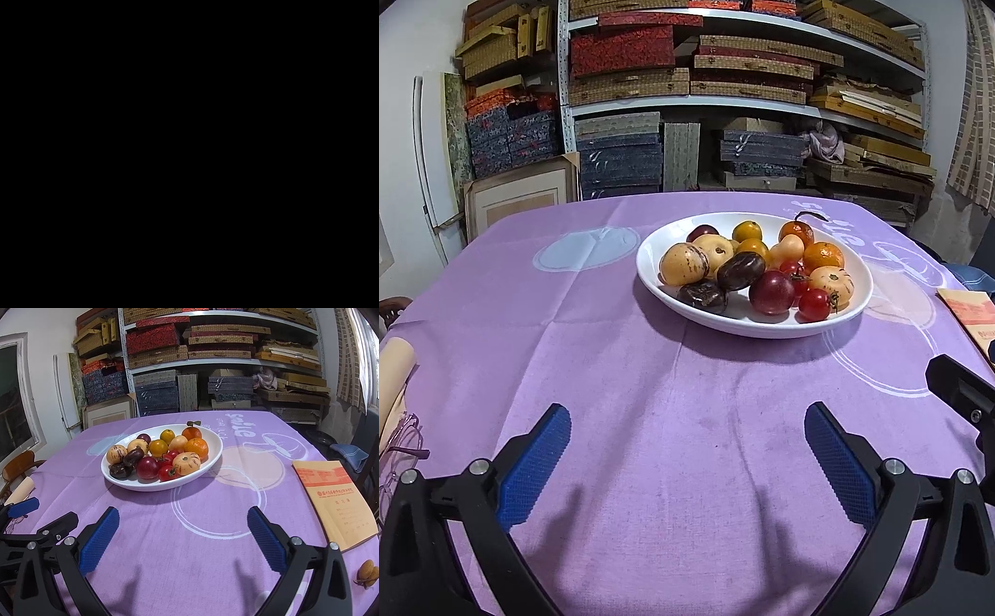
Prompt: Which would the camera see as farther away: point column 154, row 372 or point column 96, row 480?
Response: point column 154, row 372

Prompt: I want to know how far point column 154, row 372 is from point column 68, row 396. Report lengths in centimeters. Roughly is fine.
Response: 93 centimeters

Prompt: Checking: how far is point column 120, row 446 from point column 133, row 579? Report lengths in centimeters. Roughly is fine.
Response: 23 centimeters

